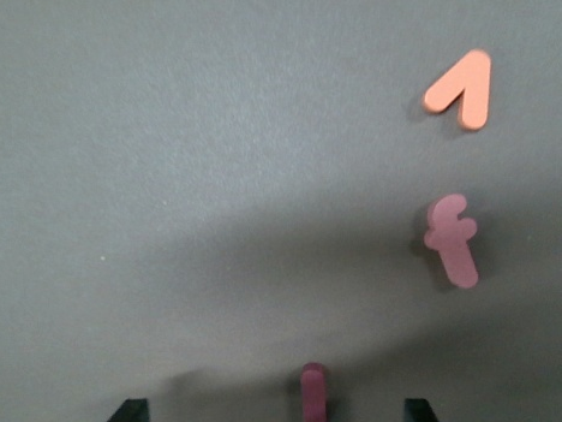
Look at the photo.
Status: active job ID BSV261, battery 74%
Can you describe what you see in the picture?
I see a plain grey surface with a few small coloured pieces on it, including an orange angular one and a pinkish f-shaped one, and the dark tips of my gripper at the bottom edge.

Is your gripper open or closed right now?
My gripper is open, with a wide gap between its two fingers.

The dark red f-shaped letter at (450, 238) — depth? Use centimetres. Number only.
15.8

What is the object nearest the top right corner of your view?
It's an orange angular piece that looks like a letter V or a number 1.

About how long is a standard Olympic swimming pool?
An Olympic swimming pool is 50 metres long.

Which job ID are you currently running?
Job ID BSV261.

